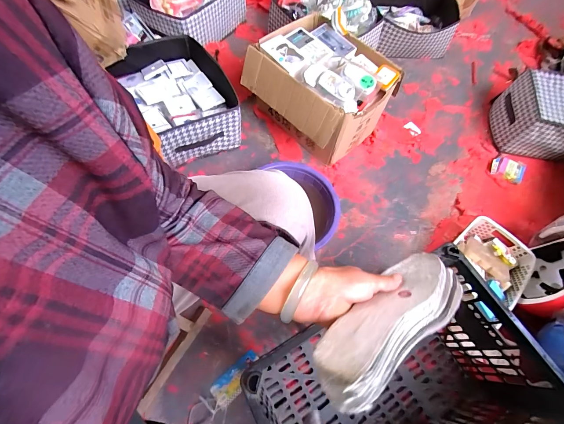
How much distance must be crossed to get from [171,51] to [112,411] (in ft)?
3.735

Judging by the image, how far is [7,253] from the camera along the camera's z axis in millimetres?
155

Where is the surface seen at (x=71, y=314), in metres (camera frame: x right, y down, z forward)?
(-0.130, 0.063, 0.182)

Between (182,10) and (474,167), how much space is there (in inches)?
52.38

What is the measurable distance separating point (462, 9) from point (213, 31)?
4.123ft

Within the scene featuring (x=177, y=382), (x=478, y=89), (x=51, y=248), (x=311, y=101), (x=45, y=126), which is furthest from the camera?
(x=478, y=89)

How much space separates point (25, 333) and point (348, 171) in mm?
939

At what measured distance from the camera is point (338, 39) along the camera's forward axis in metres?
0.876

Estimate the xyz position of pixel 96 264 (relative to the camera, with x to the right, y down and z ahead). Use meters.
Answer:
(-0.125, 0.035, 0.198)

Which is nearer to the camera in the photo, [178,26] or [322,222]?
[322,222]

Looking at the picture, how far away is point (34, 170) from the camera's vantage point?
0.523 feet

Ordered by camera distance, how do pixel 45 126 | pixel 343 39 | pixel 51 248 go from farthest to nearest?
pixel 343 39 > pixel 51 248 > pixel 45 126

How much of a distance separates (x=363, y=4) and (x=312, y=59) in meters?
0.495

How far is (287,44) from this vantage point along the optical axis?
2.745 feet

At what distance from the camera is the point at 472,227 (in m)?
0.866

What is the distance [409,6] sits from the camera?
1.317 meters

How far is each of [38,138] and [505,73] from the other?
1775 millimetres

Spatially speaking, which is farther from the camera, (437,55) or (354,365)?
(437,55)

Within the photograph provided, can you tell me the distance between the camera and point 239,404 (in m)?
0.684

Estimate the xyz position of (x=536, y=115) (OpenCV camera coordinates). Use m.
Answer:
(0.883, -0.336, 0.936)

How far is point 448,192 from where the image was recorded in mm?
981

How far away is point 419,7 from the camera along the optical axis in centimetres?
134.2

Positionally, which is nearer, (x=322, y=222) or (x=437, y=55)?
(x=322, y=222)
